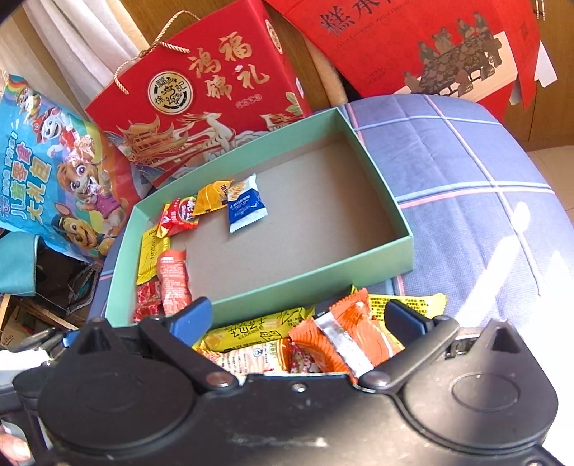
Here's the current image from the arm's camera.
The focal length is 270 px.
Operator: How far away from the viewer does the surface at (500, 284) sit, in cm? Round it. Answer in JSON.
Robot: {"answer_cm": 19}
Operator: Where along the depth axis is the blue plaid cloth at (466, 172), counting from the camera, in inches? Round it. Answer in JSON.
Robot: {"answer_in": 11}
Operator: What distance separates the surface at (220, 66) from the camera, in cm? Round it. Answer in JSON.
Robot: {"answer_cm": 29}
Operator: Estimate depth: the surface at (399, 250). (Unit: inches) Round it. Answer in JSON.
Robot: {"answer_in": 8}
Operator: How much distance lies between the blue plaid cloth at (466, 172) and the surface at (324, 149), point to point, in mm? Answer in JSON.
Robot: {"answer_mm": 206}
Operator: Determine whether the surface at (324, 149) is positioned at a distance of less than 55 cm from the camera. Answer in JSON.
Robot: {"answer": true}
